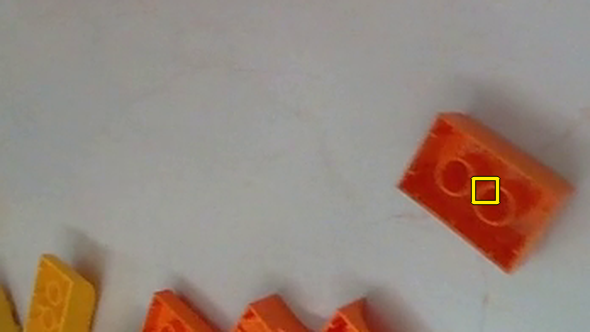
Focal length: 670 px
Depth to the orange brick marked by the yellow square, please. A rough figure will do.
approx. 22 cm

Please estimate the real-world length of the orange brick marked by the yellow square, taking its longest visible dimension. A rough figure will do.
approx. 5 cm

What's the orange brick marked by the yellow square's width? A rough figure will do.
approx. 3 cm

